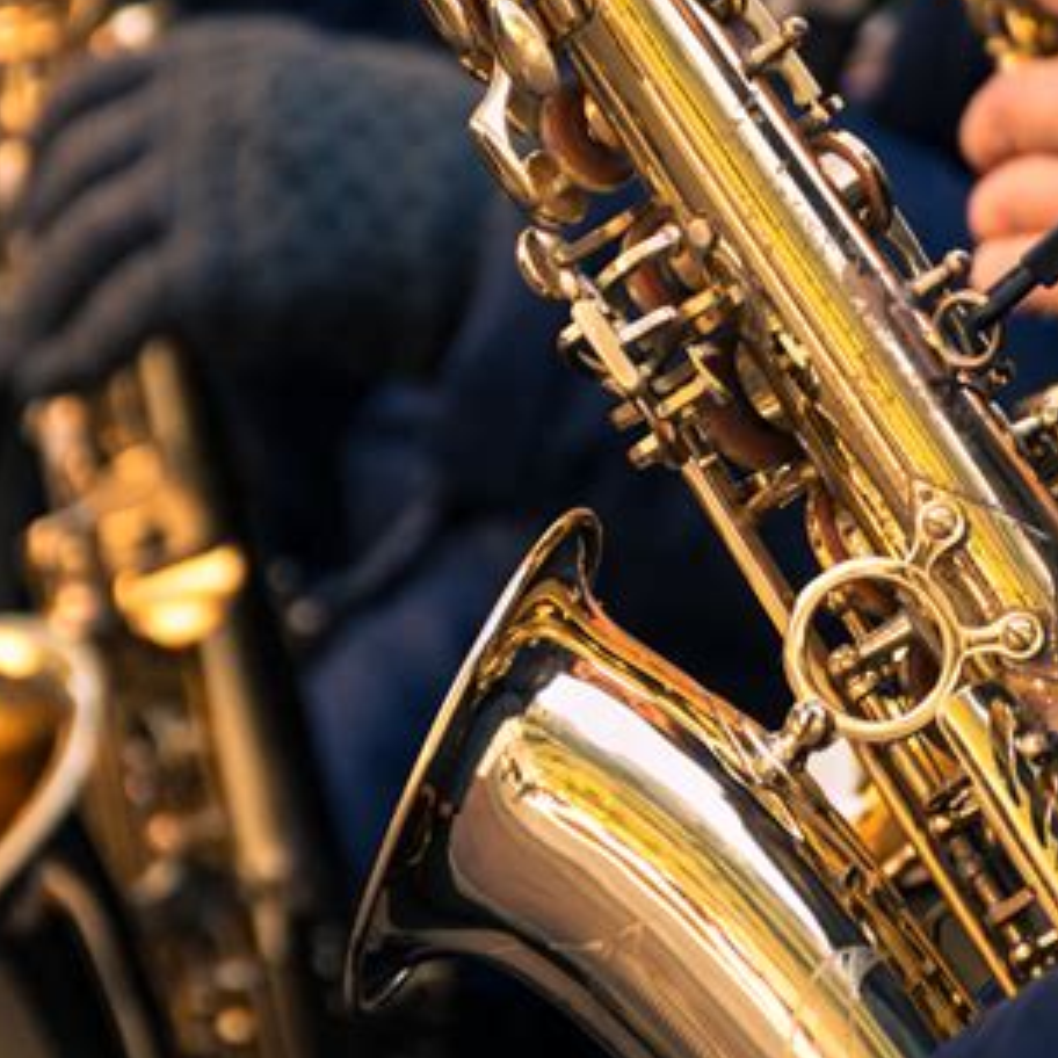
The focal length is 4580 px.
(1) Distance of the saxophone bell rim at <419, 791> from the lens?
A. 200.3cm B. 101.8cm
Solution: B.
